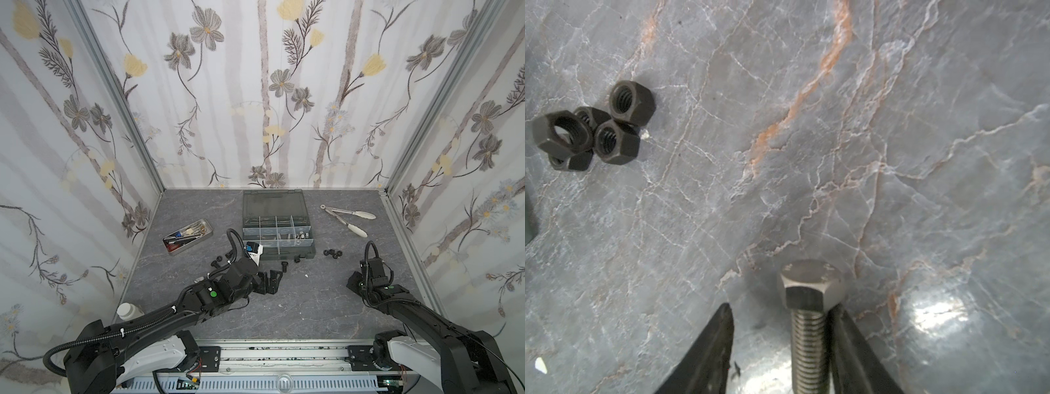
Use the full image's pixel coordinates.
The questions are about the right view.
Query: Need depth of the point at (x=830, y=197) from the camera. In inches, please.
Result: 4
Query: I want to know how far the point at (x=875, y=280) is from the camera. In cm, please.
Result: 9
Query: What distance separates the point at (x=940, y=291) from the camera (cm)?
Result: 9
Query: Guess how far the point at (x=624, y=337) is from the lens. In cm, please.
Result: 13
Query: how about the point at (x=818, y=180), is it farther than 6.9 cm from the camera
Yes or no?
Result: yes
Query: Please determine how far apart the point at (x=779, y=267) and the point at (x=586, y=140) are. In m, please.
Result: 0.12
